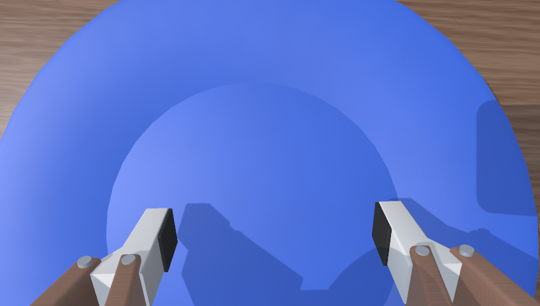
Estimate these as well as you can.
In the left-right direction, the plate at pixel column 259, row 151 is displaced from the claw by 7 mm left.
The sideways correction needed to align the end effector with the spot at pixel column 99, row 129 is 84 mm left.
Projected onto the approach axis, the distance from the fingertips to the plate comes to 29 mm.
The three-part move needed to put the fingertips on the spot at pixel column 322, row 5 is 23 mm right, 85 mm up and 50 mm forward.
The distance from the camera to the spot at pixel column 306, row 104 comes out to 184 mm.
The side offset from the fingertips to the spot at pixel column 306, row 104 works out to 16 mm right.
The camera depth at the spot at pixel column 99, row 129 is 184 mm.
